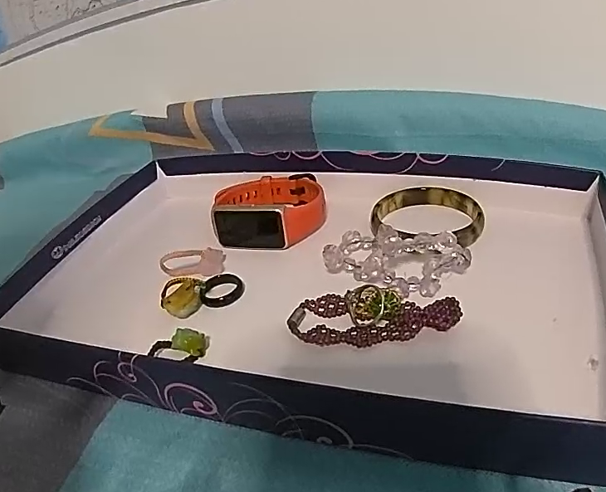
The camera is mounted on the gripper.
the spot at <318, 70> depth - 39 cm.
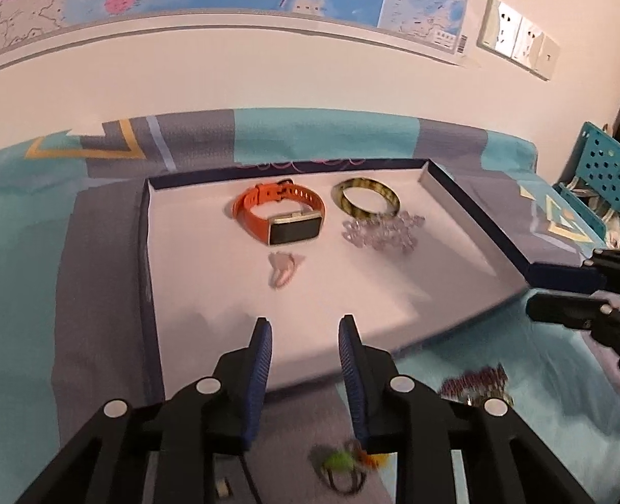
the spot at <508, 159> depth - 51 cm.
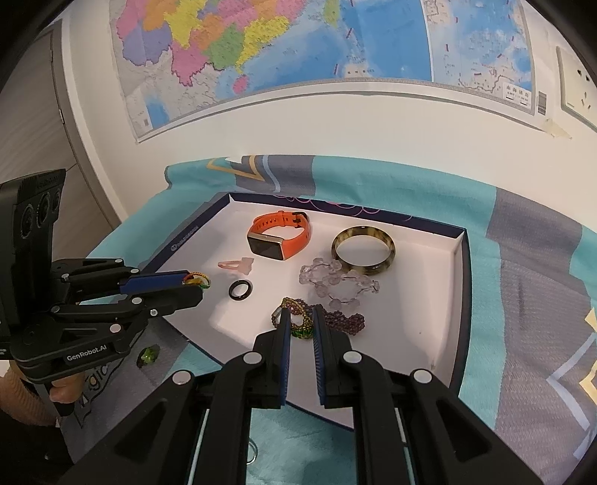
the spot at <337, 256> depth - 21 cm.
